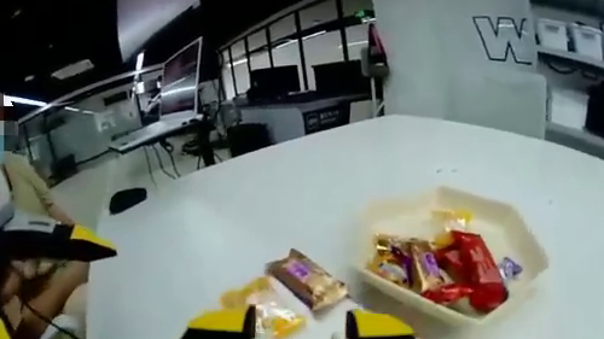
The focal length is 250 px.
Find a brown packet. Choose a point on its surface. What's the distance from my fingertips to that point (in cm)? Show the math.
Where the fingertips would meet: at (318, 293), depth ~ 12.8 cm
Brown packet: at (307, 279), depth ~ 21.7 cm
Ahead = object depth - fingertip depth = 21.7 - 12.8 = 8.9 cm
Right of the fingertips ~ -0.2 cm
Down from the fingertips ~ 2.5 cm
Total distance = sqrt(ahead**2 + right**2 + down**2) = sqrt(8.9**2 + (-0.2)**2 + 2.5**2) = 9.2 cm
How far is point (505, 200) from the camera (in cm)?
30.5
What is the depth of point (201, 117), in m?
0.659
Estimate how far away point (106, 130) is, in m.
4.548
